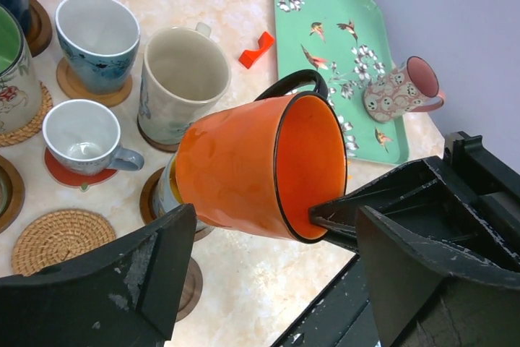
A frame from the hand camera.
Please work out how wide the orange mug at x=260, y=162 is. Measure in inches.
about 3.2 inches
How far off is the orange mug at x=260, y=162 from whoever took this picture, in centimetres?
about 15.6 centimetres
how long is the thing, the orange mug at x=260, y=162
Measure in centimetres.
about 11.5 centimetres
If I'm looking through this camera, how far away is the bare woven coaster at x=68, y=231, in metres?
about 0.355 metres
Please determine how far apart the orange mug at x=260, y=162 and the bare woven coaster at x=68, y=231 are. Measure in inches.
about 12.2 inches
